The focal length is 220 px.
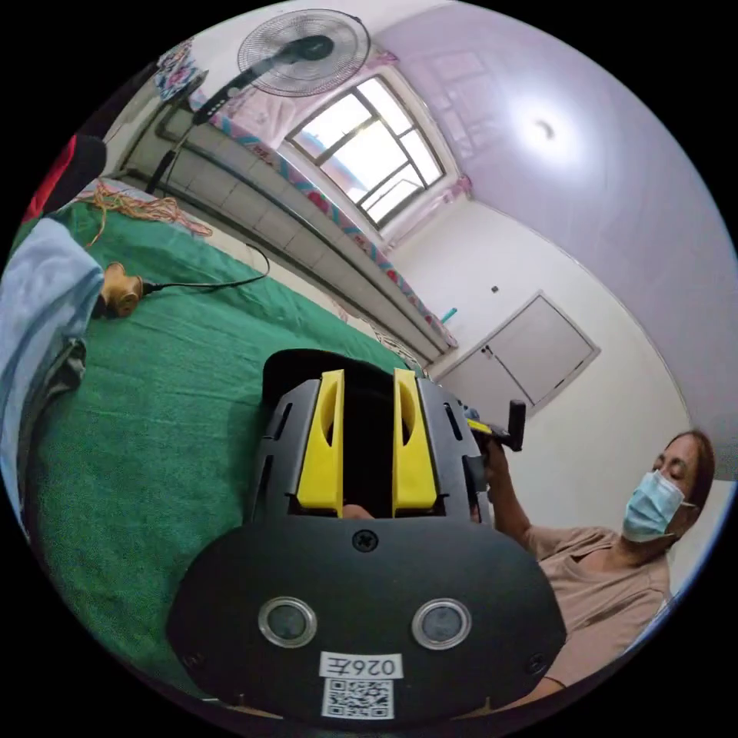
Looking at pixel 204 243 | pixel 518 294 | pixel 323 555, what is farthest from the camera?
pixel 518 294

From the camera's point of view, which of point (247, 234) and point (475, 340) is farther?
point (475, 340)

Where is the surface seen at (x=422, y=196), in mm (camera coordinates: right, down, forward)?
(1003, -3600, 3357)

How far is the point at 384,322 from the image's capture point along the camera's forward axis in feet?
7.084

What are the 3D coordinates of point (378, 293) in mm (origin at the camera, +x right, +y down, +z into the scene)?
(56, -734, 1815)

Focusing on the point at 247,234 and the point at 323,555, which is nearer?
the point at 323,555

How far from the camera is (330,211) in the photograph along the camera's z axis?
1.100 m

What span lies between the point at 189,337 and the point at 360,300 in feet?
5.471

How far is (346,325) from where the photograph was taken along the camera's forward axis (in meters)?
0.861

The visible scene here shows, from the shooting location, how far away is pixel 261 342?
0.403 metres

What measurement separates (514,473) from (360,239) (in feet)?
10.192

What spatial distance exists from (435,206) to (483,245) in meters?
1.260

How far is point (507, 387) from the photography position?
8.795 feet

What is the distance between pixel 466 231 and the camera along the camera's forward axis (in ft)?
11.171

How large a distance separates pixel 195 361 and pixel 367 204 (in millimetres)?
4320

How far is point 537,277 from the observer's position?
260.2 centimetres

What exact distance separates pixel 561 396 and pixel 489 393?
1040 mm

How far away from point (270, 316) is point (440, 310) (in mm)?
3389

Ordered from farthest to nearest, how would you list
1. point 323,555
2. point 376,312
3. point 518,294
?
point 518,294, point 376,312, point 323,555

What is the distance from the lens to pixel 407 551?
44mm

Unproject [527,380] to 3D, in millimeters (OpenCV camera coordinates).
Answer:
(2147, 54, 2532)

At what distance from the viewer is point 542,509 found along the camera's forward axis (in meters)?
1.948

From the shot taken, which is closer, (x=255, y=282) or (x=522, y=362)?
(x=255, y=282)
